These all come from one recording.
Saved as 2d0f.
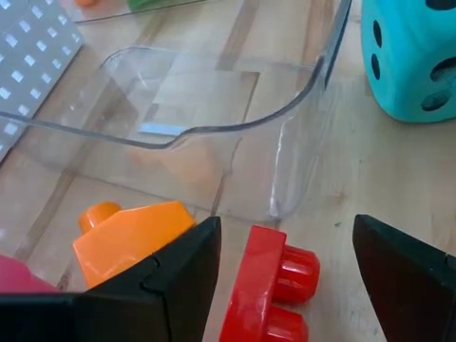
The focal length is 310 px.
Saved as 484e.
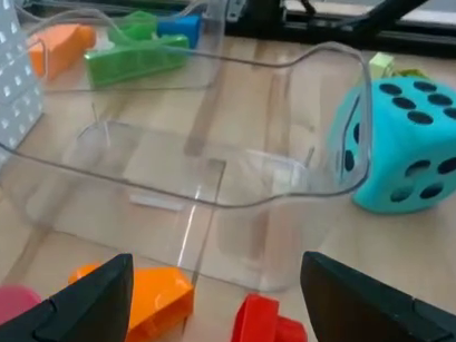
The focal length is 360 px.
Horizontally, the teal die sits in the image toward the right.
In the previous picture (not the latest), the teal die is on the right.
